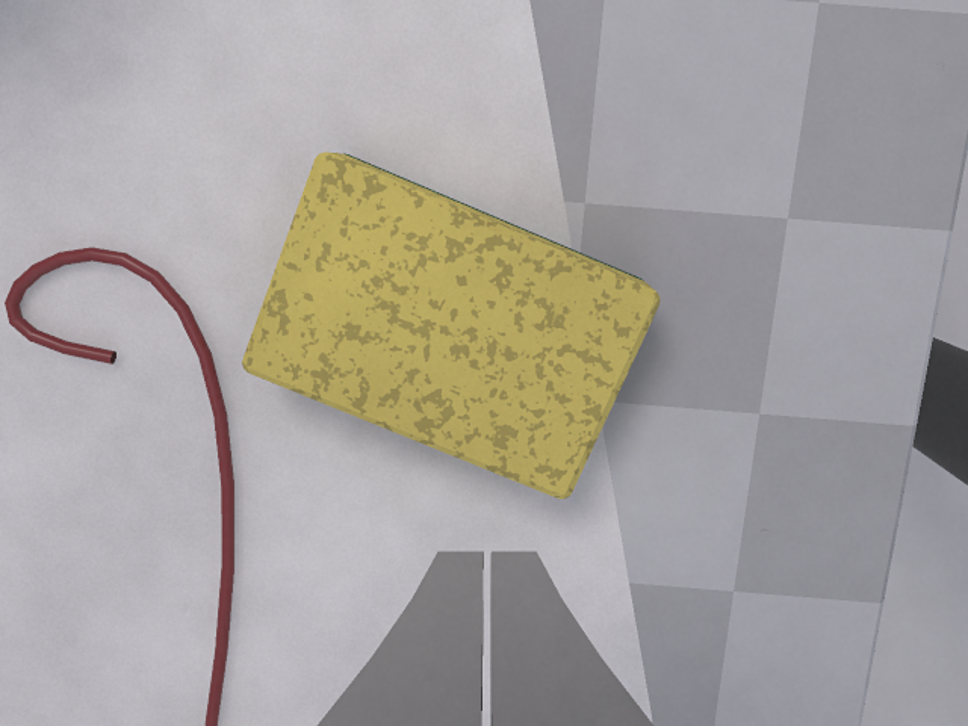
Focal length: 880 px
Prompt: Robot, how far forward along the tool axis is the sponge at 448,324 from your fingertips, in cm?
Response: ~10.7 centimeters

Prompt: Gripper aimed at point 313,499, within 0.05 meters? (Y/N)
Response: N

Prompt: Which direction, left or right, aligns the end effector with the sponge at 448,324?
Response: Left

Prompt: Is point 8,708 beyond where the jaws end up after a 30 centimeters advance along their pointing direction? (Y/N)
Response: N

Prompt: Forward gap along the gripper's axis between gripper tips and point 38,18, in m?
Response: ~0.139 meters

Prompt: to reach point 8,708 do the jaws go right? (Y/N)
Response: N

